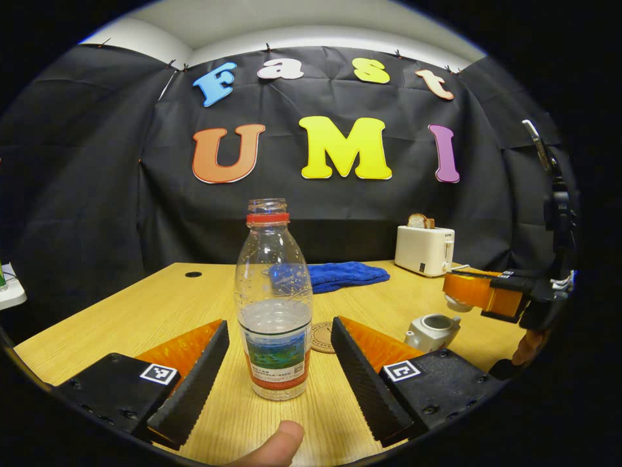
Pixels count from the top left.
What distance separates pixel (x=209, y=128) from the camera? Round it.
67 cm
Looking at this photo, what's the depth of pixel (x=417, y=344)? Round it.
19 cm
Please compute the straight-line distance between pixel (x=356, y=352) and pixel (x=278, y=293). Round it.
6 cm
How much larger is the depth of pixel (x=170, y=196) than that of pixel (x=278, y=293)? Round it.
52 cm
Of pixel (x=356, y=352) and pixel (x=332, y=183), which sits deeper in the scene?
Pixel (x=332, y=183)
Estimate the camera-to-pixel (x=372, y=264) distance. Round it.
72 cm
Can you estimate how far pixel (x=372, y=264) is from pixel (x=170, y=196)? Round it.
81 cm
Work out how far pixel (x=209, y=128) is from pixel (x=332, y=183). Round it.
56 cm
